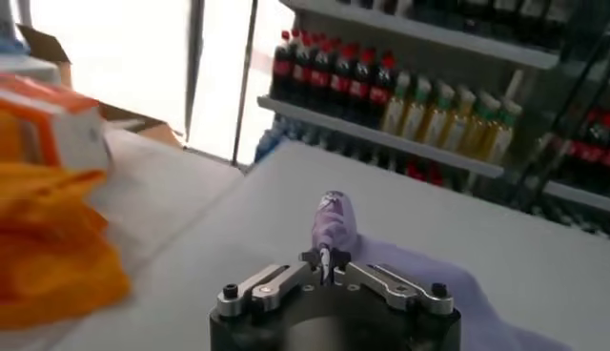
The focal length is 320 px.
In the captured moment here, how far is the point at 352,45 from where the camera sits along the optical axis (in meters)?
1.173

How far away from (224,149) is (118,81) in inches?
32.43

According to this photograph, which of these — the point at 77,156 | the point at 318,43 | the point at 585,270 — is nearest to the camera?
the point at 77,156

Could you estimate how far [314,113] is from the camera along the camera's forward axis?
112.6 cm

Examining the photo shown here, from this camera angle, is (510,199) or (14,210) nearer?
(14,210)

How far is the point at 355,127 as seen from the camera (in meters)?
1.112

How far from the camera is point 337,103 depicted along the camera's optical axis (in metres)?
1.127

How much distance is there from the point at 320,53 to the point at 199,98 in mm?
1118

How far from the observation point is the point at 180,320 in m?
0.251

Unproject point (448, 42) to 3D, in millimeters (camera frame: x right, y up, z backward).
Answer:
(442, 426, -963)

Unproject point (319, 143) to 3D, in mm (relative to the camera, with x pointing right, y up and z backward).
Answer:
(57, 146, -1238)

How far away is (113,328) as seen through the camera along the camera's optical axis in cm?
23.3

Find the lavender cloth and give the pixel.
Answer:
(335, 218)

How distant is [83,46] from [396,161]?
6.862 ft

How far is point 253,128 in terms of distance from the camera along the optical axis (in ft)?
5.874

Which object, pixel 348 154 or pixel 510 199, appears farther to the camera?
pixel 348 154

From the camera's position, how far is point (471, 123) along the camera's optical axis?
1.041 meters

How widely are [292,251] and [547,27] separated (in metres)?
1.078
